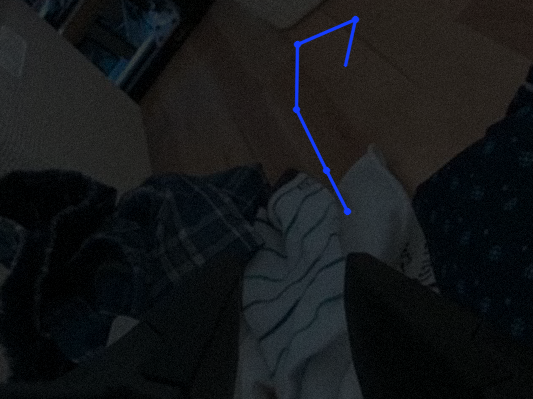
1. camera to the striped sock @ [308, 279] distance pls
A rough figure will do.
0.30 meters.
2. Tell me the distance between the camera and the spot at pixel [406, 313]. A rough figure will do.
0.08 meters.
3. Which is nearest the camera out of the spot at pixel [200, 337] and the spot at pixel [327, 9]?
The spot at pixel [200, 337].
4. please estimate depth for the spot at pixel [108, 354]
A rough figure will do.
0.07 meters.
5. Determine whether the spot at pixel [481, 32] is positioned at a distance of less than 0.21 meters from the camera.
No.
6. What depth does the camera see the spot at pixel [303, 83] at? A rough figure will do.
0.44 meters.
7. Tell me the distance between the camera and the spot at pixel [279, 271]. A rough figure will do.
0.33 meters.
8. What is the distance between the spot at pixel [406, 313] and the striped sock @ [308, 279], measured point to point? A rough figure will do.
0.23 meters.
